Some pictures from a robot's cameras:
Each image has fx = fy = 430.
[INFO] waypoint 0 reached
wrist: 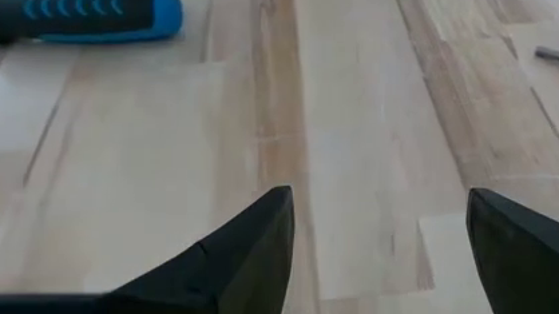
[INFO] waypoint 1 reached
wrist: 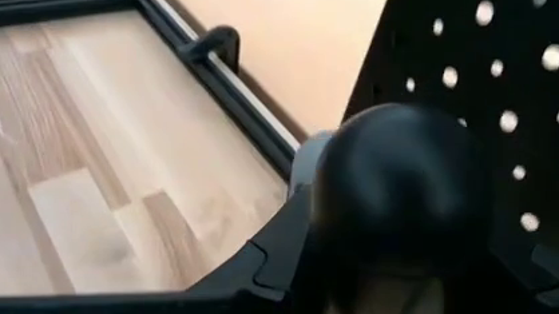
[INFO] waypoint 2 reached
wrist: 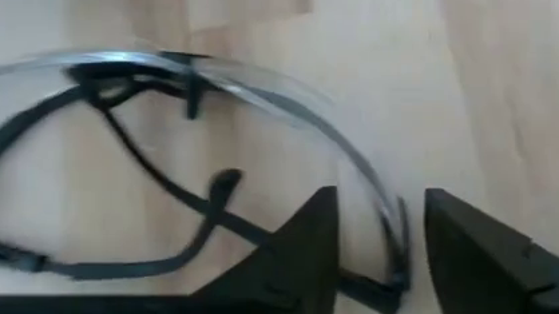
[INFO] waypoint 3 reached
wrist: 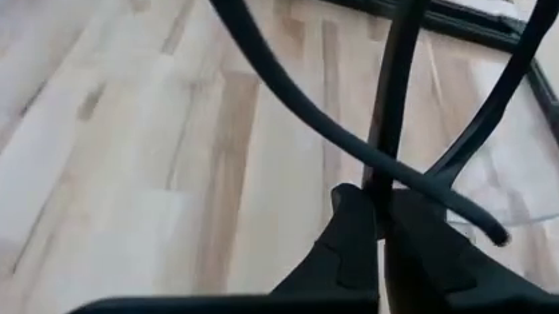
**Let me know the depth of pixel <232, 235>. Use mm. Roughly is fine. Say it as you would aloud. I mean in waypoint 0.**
Seventy-nine millimetres

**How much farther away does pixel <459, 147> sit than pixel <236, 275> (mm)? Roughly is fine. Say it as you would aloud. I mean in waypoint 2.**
Fifty-eight millimetres

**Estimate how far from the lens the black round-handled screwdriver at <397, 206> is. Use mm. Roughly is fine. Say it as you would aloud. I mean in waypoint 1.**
Sixty-four millimetres

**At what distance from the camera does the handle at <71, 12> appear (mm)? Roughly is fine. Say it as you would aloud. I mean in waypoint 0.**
Two hundred sixty-two millimetres

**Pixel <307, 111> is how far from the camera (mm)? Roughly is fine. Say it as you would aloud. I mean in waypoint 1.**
Five hundred seven millimetres

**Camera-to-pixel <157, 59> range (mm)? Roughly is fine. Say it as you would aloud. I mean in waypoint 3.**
Four hundred forty-six millimetres

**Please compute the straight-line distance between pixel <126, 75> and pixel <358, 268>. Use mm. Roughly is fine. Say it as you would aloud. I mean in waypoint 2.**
Ninety-five millimetres

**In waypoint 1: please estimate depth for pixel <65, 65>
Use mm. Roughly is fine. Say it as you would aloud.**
Four hundred eighty-two millimetres

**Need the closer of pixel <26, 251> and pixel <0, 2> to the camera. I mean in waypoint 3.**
Pixel <26, 251>

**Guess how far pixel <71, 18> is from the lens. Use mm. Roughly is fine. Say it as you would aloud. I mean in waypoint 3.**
Four hundred fifty-six millimetres

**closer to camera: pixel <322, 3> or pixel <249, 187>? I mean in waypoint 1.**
Pixel <249, 187>

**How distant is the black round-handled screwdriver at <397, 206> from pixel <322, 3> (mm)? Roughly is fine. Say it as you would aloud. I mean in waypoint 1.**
Seven hundred six millimetres

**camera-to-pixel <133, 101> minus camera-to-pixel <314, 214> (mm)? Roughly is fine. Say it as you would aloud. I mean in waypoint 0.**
Sixty-one millimetres

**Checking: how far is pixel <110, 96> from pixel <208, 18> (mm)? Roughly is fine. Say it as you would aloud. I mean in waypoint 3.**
One hundred sixty-four millimetres

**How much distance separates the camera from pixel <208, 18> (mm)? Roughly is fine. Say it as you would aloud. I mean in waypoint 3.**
Five hundred eight millimetres

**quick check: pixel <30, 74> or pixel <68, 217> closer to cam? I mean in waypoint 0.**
Pixel <68, 217>

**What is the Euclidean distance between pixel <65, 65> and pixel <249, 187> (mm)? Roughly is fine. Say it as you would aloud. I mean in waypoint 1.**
Two hundred forty-three millimetres

